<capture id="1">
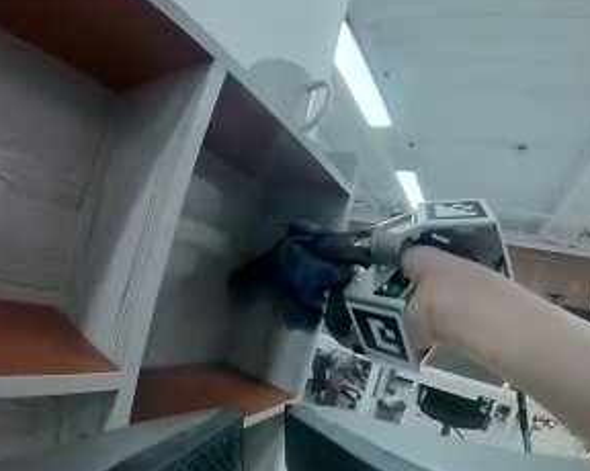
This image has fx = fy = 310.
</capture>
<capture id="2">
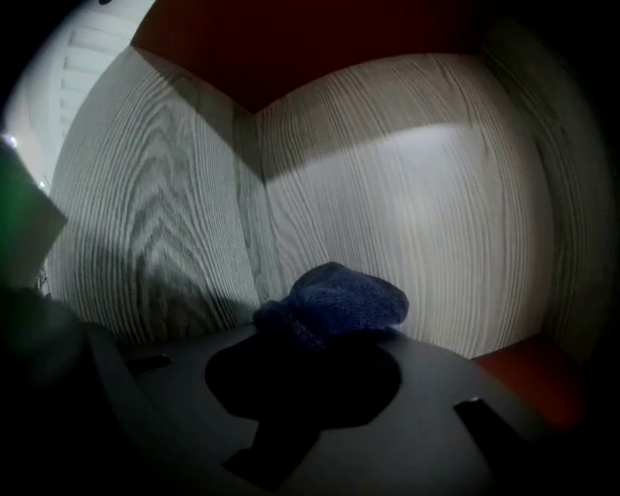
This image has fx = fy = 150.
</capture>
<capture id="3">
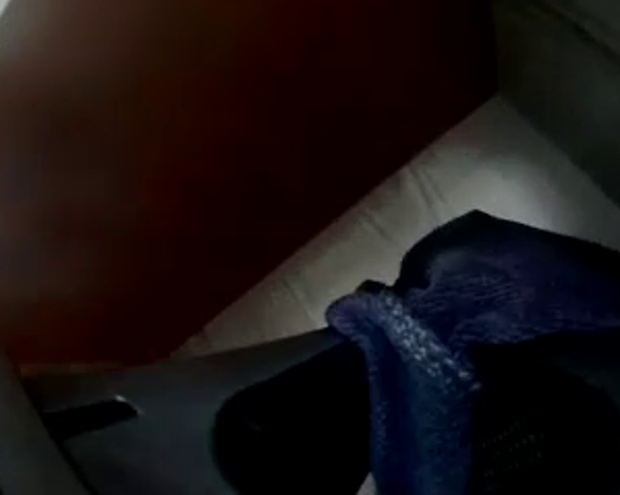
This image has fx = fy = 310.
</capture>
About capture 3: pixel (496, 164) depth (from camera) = 10.8 cm
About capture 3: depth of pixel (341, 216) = 14.6 cm
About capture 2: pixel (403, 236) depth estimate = 8.5 cm
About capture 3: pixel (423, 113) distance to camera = 10.6 cm
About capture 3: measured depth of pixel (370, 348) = 9.1 cm
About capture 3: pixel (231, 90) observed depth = 7.2 cm
